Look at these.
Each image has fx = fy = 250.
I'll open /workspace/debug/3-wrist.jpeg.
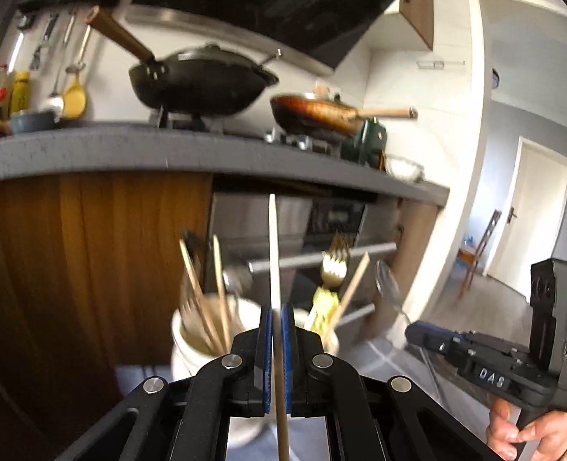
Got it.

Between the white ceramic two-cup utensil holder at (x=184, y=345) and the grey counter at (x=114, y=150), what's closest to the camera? The white ceramic two-cup utensil holder
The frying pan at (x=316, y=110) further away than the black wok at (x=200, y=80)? Yep
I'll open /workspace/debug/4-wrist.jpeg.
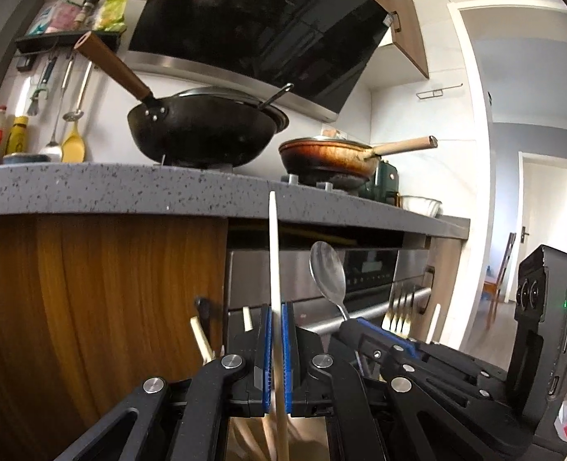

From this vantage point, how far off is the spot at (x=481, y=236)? 814 mm
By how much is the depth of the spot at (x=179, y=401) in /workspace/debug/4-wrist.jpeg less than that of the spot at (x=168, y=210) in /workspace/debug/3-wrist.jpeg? 258 mm
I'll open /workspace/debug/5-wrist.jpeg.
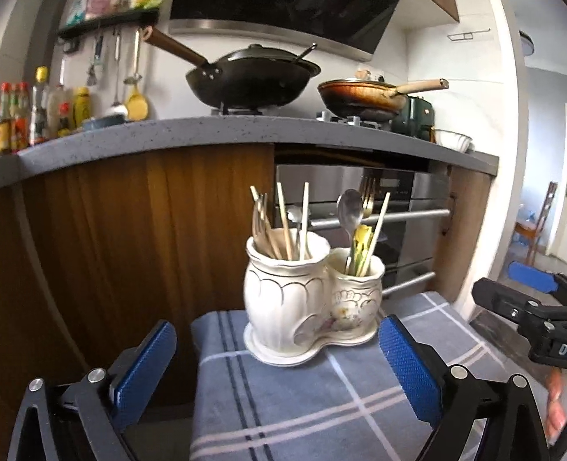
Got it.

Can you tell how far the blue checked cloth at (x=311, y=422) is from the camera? 206 mm
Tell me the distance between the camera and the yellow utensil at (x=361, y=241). 319 mm
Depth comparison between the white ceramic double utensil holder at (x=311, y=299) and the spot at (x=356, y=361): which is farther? The spot at (x=356, y=361)
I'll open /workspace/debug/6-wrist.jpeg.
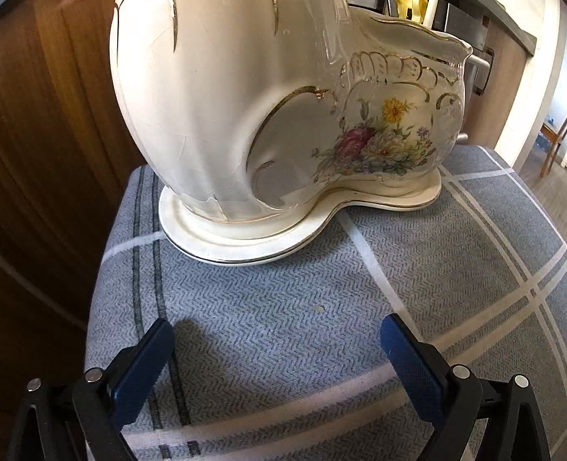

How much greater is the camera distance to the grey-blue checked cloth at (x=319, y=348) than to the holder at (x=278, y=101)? 43 mm
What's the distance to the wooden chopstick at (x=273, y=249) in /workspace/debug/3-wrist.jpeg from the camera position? 150 mm
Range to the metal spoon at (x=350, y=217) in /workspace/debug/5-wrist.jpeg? 304 mm
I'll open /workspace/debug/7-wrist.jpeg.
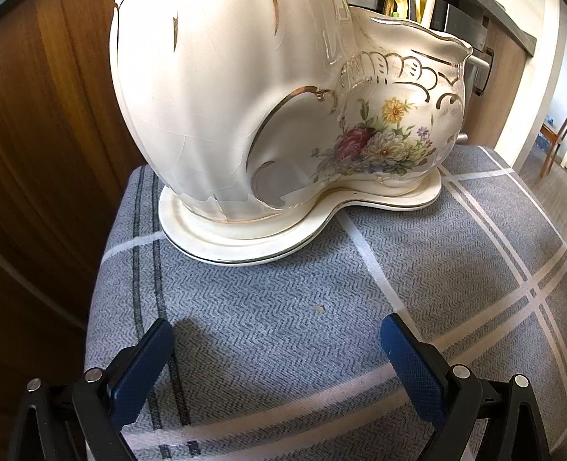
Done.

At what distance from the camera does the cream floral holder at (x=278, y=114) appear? 64 mm
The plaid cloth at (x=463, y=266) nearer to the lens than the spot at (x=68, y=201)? Yep
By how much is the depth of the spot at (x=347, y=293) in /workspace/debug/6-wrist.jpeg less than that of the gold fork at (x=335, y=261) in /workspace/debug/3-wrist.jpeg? 168 mm
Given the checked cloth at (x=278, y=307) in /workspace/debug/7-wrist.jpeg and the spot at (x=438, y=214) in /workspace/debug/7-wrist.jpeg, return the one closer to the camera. The checked cloth at (x=278, y=307) in /workspace/debug/7-wrist.jpeg
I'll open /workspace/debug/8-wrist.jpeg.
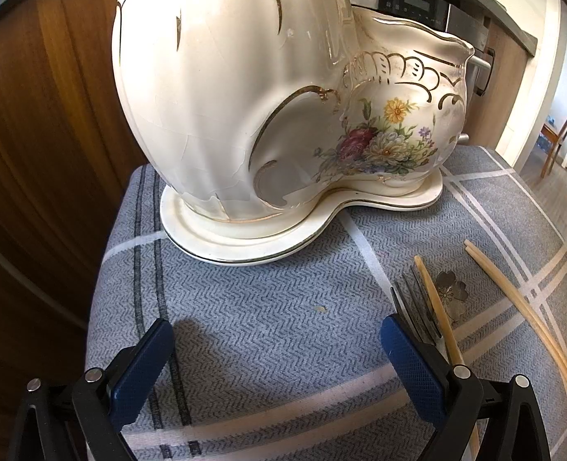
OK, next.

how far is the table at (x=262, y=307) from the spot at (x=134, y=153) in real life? 270 mm
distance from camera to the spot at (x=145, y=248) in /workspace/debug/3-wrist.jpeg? 314 mm
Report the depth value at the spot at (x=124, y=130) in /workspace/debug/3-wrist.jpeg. 226 mm
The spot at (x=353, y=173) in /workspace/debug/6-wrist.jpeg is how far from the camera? 118 mm
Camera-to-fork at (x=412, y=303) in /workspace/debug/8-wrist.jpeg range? 117 mm
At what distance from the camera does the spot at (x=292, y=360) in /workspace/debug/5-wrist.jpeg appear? 267 mm
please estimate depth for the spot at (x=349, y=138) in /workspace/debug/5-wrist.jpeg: 444 mm
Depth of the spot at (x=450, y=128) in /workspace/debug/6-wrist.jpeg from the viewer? 95 mm
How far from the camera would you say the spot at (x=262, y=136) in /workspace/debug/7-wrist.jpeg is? 68 mm
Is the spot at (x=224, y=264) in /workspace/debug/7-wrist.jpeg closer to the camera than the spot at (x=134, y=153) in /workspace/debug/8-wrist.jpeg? Yep
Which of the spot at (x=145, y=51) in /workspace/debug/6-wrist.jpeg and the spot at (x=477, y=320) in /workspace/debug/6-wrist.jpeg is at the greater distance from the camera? The spot at (x=477, y=320) in /workspace/debug/6-wrist.jpeg
